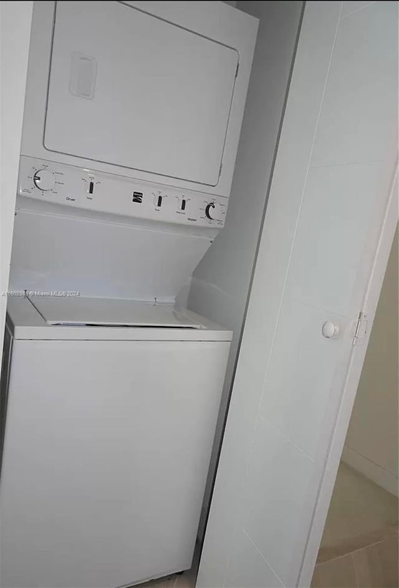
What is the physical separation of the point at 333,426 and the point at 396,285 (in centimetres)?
157

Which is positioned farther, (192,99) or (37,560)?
(37,560)

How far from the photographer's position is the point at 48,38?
847 millimetres

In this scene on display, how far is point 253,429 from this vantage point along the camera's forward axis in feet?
4.42

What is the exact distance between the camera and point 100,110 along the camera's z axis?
0.93 metres

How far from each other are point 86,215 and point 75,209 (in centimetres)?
4

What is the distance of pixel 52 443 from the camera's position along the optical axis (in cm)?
127

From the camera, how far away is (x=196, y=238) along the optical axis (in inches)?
53.1

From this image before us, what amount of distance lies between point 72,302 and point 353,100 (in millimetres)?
881

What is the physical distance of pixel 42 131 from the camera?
0.94m

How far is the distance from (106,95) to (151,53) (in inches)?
4.8

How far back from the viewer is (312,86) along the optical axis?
1077 mm

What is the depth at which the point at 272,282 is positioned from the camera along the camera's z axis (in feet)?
4.15

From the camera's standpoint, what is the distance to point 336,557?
6.23ft

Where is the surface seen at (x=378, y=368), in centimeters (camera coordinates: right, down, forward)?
(102, 42, 261)

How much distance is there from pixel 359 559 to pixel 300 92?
1.84 meters

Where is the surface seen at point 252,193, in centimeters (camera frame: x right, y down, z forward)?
(14, -27, 122)

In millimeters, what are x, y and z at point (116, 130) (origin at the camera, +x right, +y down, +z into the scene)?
(-174, -345, 969)

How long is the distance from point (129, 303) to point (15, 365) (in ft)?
1.23

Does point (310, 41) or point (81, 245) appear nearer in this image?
point (310, 41)

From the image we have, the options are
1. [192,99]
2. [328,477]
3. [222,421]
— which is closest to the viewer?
[192,99]

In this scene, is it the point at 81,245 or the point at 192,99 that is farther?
the point at 81,245

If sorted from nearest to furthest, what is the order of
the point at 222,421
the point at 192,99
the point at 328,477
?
the point at 192,99, the point at 328,477, the point at 222,421
